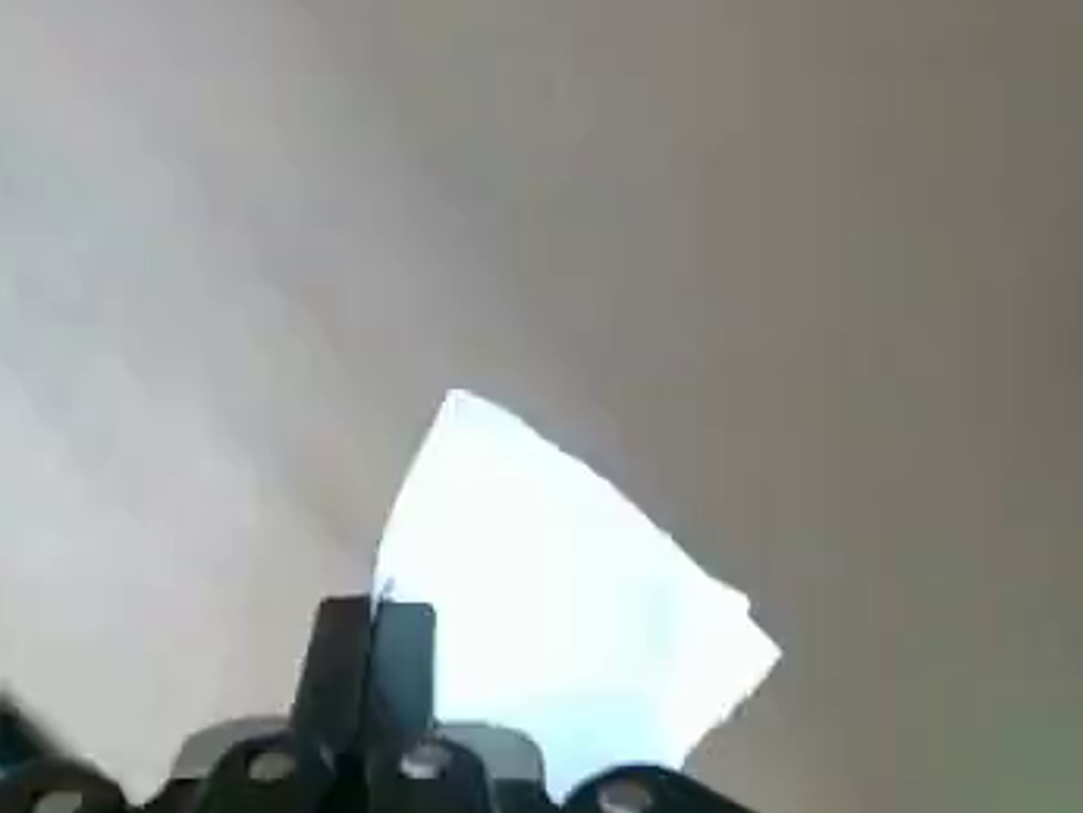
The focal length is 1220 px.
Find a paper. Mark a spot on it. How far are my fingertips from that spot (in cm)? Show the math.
Where the fingertips would meet: pixel (383, 657), depth ≈ 15.6 cm
Paper: pixel (588, 635), depth ≈ 16.5 cm
Forward = object depth − fingertip depth = 16.5 − 15.6 = 0.9 cm
Right of the fingertips ≈ 2.7 cm
Down from the fingertips ≈ 0.1 cm
Total distance = √(forward² + right² + down²) = √(0.9² + 2.7² + 0.1²) = 2.8 cm
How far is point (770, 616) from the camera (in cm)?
40.6
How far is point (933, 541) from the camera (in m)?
0.394
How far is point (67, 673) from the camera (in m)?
0.407
